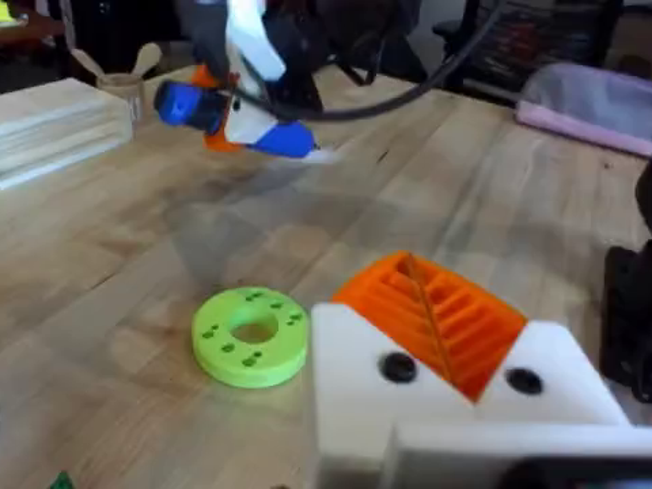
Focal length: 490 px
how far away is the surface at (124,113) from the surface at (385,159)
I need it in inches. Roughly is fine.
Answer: They're about 14 in apart.
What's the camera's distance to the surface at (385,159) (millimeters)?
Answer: The surface at (385,159) sits about 681 mm away.
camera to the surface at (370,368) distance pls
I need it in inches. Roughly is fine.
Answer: The depth is 4 in.
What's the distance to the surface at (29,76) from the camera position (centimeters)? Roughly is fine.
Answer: I'd say 295 cm.
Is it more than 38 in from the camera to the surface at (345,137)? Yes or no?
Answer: No.
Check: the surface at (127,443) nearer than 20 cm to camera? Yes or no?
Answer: No.
